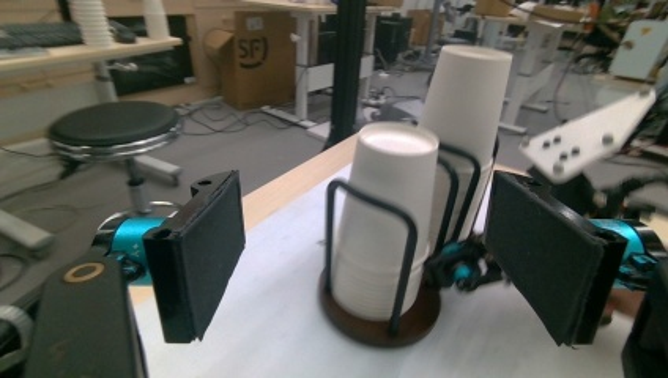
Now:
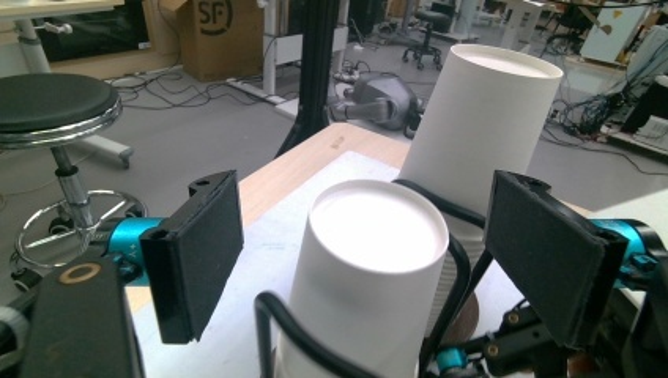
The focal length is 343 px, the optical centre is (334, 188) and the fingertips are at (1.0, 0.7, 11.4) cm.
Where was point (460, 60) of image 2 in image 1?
[448, 57]
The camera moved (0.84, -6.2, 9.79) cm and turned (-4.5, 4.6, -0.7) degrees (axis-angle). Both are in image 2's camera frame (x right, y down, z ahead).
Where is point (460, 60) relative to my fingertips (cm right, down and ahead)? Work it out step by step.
In image 1: (448, 57)
Lens distortion: small
With the camera's turn undone = (448, 57) rotated by (4.5, -4.6, 0.7) degrees = (423, 30)
Parallax in x = 423 - 460 = -37 px
Pixels from centre = 423 - 334 = 89 px
Depth = (focal length * move right - pixels from centre * move ahead) / parallax = (343 * 0.84 - 89 * 9.79) / (-37) = (288.12 - 871.31) / (-37) = -583.19 / (-37) = 15.8 cm
Right of the camera = (x - centre x) * depth / focal length = (460 - 334) * 15.8 / 343 = 5.8 cm
Down from the camera = (y - centre y) * depth / focal length = (60 - 188) * 15.8 / 343 = -5.9 cm
Offset = (right, down, depth) - fingertips = (5.8, -5.9, 15.8) - (1.0, 0.7, 11.4) = (4.8, -6.6, 4.4) cm
Would the fingertips close on that exact spot? no
